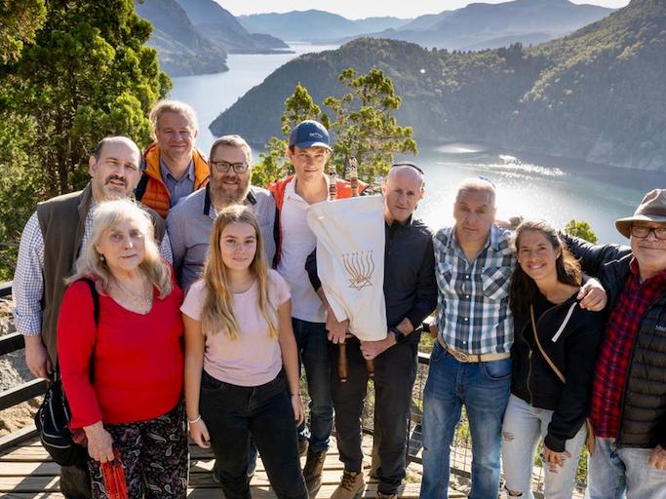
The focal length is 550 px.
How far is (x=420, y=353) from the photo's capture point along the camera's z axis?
3303 millimetres

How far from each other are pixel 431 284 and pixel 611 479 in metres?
1.10

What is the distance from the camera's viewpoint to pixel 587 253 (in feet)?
7.80

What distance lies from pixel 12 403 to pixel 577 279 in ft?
10.1

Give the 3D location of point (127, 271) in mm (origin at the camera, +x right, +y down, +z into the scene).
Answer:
(-807, 86, 2217)

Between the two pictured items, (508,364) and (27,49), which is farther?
(27,49)

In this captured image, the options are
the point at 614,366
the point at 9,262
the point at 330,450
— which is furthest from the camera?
the point at 9,262

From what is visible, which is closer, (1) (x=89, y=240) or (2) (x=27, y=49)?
(1) (x=89, y=240)

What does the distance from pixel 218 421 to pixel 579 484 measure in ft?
19.9

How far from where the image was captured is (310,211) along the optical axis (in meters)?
2.51

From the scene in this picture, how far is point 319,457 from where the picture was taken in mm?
3027

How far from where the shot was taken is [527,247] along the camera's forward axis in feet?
7.10

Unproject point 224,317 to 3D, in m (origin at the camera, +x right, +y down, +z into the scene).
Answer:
(-0.43, 0.27, 2.24)

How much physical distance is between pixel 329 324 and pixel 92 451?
110cm

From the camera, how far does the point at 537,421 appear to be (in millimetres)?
2345

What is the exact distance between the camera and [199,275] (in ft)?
8.52

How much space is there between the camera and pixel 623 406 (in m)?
2.11

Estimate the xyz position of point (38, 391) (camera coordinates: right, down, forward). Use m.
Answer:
(-1.69, 0.82, 3.27)

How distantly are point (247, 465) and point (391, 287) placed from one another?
1.02 m

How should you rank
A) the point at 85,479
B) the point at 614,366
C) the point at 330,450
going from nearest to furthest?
the point at 614,366 < the point at 85,479 < the point at 330,450

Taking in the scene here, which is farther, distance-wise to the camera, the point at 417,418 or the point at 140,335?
the point at 417,418

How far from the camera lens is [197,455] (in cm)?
330

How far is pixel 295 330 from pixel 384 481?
2.86ft
